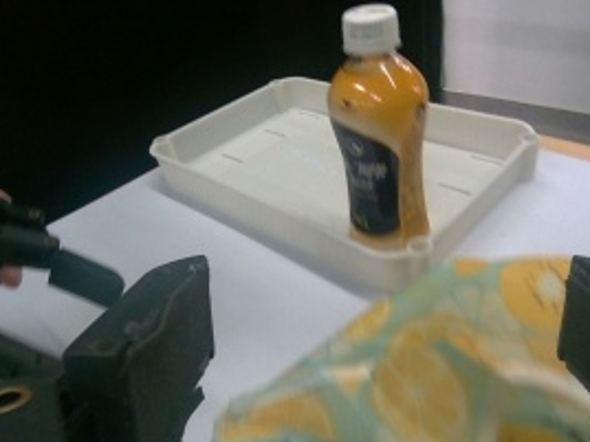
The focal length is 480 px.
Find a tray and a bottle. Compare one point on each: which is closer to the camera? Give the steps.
Tray: pixel (249, 161), depth ≈ 50.0 cm
Bottle: pixel (379, 95), depth ≈ 26.7 cm
Compare the depths: 26.7 < 50.0
Answer: bottle
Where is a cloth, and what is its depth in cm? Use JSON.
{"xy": [428, 423], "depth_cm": 19.9}
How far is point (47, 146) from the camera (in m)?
1.08
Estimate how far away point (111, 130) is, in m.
1.17
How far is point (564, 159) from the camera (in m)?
0.43
